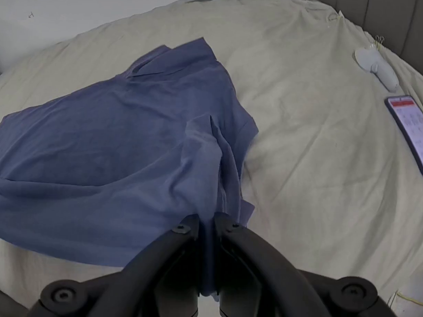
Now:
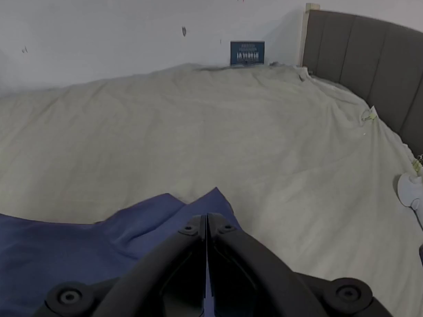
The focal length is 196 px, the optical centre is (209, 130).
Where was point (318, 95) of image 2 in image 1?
[291, 5]
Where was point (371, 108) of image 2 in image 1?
[338, 12]
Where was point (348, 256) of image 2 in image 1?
[304, 85]
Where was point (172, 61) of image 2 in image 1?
out of view
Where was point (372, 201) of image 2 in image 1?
[328, 59]
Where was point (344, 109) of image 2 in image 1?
[313, 13]
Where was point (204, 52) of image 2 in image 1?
out of view
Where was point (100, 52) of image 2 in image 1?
[101, 1]
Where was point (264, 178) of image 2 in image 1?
[235, 45]
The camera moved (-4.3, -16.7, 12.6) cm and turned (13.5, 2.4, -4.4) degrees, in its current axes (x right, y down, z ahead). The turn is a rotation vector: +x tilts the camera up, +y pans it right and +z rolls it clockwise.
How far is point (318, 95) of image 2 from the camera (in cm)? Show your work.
In image 1: (291, 5)
Lens distortion: too large to triangulate
Depth by eye ≈ 54.1 cm
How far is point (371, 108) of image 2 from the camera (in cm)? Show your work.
In image 1: (338, 12)
Lens distortion: too large to triangulate
Depth by eye ≈ 43.9 cm
